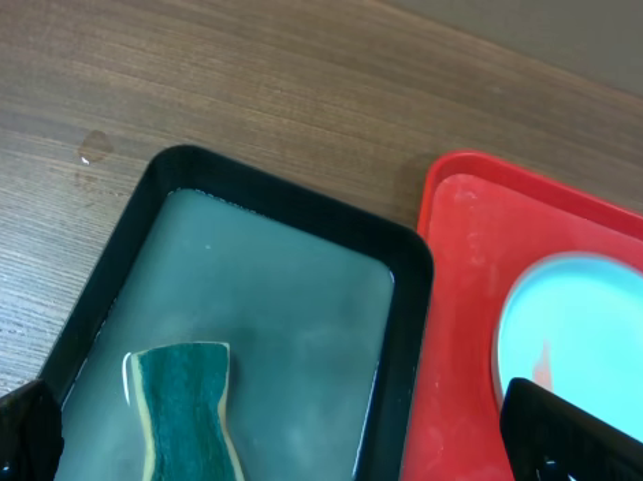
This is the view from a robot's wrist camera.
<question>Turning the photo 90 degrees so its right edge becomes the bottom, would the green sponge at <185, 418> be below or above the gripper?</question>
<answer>Above.</answer>
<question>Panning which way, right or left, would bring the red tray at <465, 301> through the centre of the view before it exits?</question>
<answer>Right.</answer>
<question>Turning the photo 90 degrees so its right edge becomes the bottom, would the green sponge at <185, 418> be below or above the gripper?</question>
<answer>Above.</answer>
